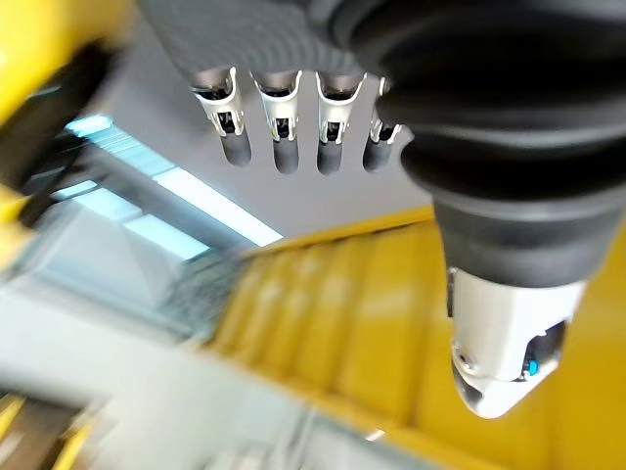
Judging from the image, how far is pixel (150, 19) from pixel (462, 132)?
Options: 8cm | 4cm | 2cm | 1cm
8cm
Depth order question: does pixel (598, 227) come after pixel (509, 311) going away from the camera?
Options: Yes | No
No
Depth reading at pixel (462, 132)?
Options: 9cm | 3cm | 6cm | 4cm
6cm
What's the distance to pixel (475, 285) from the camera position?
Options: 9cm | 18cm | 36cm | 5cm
9cm
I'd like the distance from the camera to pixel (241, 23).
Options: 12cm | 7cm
7cm
